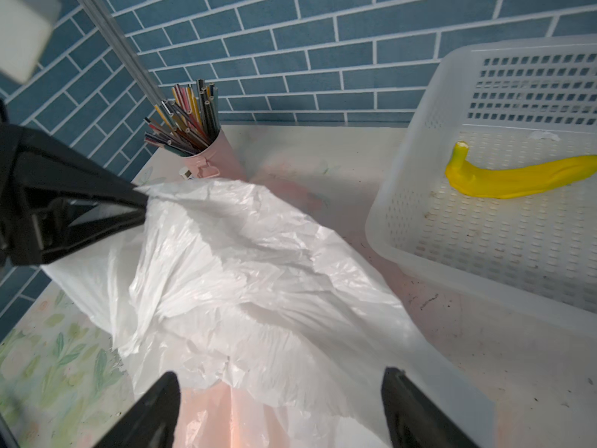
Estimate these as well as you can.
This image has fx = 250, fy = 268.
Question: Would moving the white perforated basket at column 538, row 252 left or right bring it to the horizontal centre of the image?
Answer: left

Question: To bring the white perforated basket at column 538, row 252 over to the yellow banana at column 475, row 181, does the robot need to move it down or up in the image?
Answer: up

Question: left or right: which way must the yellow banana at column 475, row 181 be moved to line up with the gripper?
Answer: left

